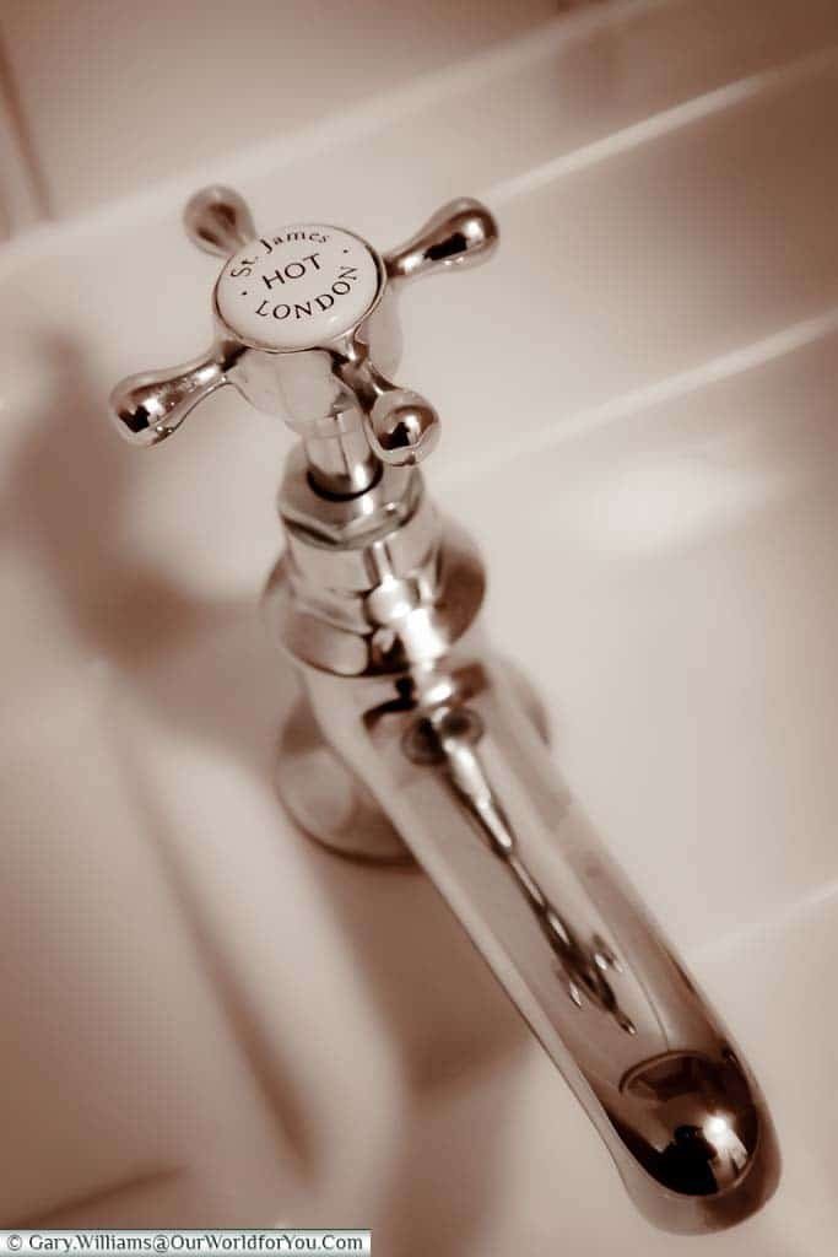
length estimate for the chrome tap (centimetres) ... 17.8
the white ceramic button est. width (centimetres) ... 2.3
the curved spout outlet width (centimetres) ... 2.4
